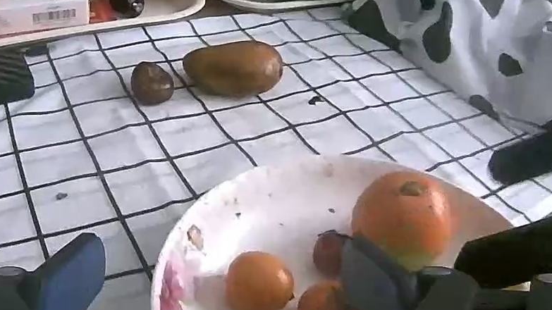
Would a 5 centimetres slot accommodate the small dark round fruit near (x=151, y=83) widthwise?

yes

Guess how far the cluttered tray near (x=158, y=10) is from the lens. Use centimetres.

Estimated at 51.1 centimetres.

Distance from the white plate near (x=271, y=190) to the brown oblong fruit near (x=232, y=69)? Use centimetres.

13.1 centimetres or so.

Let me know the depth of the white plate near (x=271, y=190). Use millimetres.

About 280 millimetres.

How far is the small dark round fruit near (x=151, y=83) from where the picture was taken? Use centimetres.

About 37.6 centimetres.

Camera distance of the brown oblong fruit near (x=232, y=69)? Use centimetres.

Around 38.5 centimetres.

